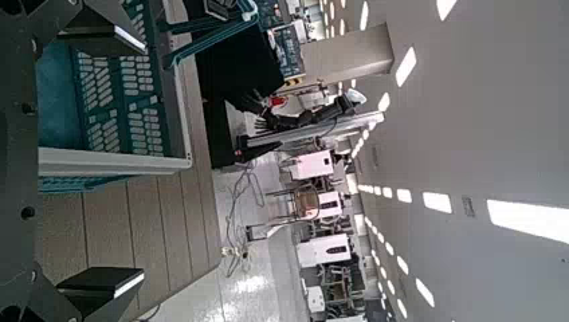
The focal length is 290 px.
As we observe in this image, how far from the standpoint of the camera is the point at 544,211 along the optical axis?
7.554ft

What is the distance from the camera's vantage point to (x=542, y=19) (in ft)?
6.769

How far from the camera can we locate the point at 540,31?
209.7 cm

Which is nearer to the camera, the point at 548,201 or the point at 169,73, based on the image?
the point at 169,73

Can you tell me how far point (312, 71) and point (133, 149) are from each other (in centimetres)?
456.7

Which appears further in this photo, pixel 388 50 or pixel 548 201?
pixel 388 50

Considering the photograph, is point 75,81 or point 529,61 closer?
point 75,81

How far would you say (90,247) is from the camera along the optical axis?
403 millimetres

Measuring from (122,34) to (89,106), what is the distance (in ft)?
1.065

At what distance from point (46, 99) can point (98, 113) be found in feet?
0.198

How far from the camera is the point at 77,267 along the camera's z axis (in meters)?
0.380

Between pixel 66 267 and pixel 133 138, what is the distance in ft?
0.601

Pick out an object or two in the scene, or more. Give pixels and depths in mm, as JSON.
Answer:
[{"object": "slotted wall", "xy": [114, 101], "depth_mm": 390}]

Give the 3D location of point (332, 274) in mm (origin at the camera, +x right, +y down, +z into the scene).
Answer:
(1139, 2748, 7122)

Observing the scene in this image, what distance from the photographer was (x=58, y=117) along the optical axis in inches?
15.18

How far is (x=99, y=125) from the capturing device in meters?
0.400

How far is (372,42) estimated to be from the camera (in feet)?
15.538

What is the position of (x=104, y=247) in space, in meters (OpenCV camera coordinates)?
(-0.268, 0.125, 0.424)
